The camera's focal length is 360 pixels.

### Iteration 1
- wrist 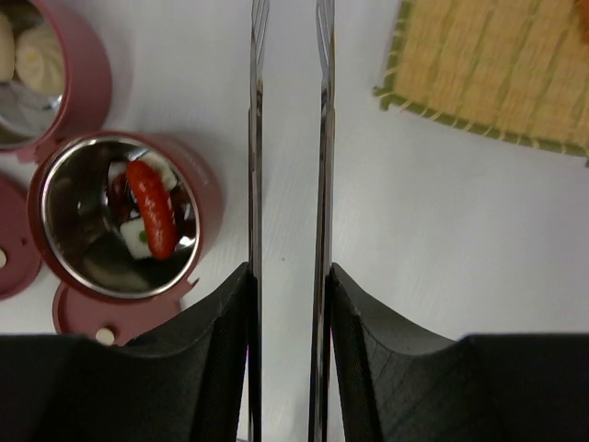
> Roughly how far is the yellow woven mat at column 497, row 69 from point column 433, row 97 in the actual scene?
About 6.3 cm.
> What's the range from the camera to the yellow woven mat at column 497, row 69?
Maybe 32.7 cm.
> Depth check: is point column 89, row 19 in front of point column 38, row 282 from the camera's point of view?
yes

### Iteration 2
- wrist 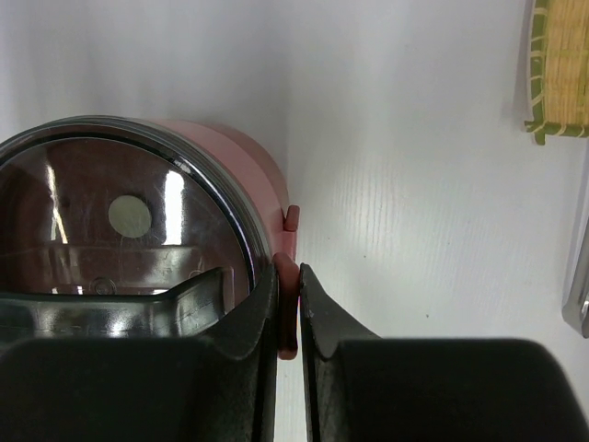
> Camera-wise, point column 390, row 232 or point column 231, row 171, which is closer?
It's point column 231, row 171.
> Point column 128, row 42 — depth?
Approximately 29.7 cm.
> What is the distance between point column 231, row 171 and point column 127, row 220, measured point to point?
The distance is about 5.7 cm.
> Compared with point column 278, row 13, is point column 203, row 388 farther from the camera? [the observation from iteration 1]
no
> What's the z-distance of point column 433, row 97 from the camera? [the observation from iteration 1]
33.0 cm.
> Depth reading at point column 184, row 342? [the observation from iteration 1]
7.3 cm from the camera.
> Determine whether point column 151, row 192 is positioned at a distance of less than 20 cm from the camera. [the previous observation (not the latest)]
no
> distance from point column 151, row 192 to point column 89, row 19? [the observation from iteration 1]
About 17.8 cm apart.
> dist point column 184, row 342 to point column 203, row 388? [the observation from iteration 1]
Around 1.0 cm, point to point.
